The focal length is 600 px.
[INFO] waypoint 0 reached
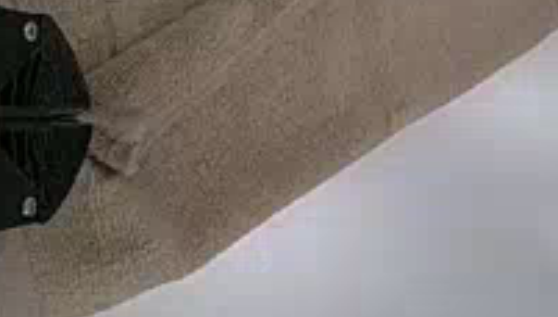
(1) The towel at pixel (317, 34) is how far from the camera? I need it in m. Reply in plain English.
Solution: 0.301 m or so.
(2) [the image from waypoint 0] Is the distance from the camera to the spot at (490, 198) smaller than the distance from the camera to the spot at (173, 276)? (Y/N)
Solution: N.
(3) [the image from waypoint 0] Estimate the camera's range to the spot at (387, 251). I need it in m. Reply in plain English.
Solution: 0.409 m, roughly.
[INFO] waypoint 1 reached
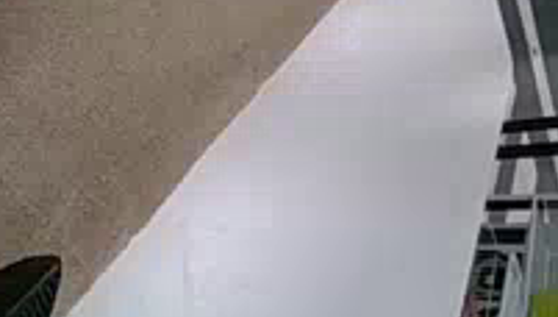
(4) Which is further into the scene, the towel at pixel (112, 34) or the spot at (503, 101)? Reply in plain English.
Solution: That would be the spot at (503, 101).
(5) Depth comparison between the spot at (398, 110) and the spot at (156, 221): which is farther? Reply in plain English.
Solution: The spot at (398, 110) lies farther out.
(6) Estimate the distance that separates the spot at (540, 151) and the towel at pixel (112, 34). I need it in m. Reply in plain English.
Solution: 2.549 m or so.
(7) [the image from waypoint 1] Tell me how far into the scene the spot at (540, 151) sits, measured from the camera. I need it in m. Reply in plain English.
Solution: The spot at (540, 151) sits about 2.546 m away.
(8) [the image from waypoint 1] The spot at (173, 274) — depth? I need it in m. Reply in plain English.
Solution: It's about 0.335 m away.
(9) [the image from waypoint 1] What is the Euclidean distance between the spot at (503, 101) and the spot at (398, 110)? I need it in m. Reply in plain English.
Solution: Close to 0.461 m.
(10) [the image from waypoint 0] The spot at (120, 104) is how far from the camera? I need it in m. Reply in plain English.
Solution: 0.236 m, roughly.
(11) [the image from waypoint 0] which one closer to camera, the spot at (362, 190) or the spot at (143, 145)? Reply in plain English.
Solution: The spot at (143, 145) is in front.
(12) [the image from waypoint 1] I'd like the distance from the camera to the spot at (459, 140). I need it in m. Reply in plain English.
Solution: Looks like 0.777 m.
